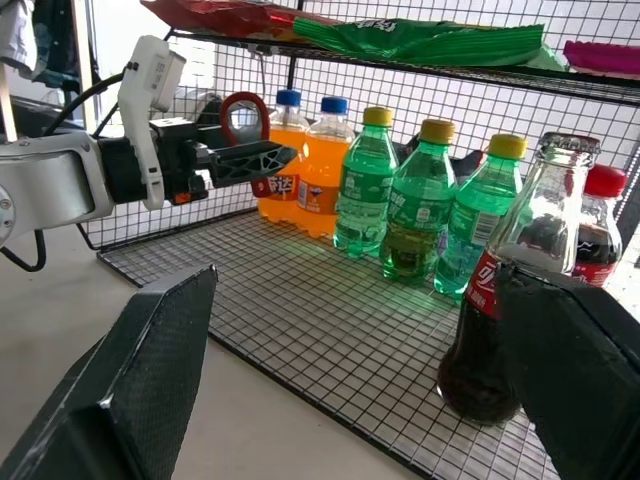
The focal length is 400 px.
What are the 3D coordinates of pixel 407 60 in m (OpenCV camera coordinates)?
(0.052, -0.100, 0.220)

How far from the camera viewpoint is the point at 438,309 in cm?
36.8

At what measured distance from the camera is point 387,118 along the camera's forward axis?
0.395 meters

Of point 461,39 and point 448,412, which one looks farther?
point 448,412

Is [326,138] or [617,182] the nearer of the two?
[617,182]

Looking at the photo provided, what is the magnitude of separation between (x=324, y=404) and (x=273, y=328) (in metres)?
0.079

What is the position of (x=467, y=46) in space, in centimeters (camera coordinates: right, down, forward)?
(7.7, -9.7, 19.8)

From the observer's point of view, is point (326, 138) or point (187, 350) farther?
point (326, 138)

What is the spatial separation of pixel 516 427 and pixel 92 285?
1.107 feet

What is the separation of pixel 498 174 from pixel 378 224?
5.07 inches

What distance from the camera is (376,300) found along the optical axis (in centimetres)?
36.9

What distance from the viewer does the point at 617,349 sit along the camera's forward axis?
6.2 centimetres

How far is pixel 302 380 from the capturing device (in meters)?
0.263

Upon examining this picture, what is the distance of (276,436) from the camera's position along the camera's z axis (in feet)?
0.733

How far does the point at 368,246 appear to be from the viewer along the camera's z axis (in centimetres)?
43.5

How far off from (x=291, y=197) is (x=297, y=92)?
0.419 feet

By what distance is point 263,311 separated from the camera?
0.326 metres
